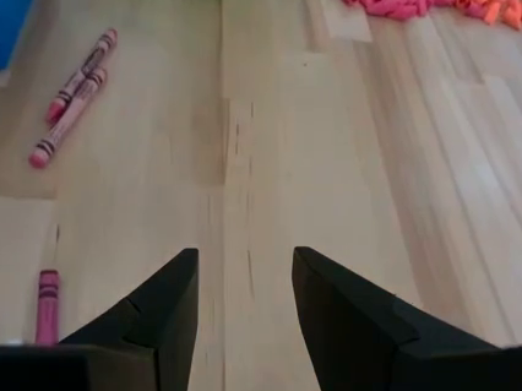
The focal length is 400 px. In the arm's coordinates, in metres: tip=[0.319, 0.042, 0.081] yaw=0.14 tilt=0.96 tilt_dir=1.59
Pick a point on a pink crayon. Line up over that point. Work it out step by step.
Pink crayon: at (48, 146)
Where the gripper would land: (201, 342)
Offset right in the image ≈ -0.090 m
Offset up in the image ≈ 0.100 m
Image right, in the arm's axes = (cos(yaw), sin(yaw)) = (cos(0.14), sin(0.14)) = (0.990, 0.140)
Image up, in the arm's axes = (-sin(yaw), cos(yaw)) = (-0.140, 0.990)
Move = offset right × image right + offset up × image up = -0.090 × (0.990, 0.140) + 0.100 × (-0.140, 0.990) = (-0.103, 0.086) m
New position = tip + move = (0.319, 0.042) + (-0.103, 0.086) = (0.216, 0.128) m
Distance to move = √((-0.103)² + 0.086²) = 0.134 m
Already lined up (within 0.02 m)? 0.134 ≥ 0.02, so no
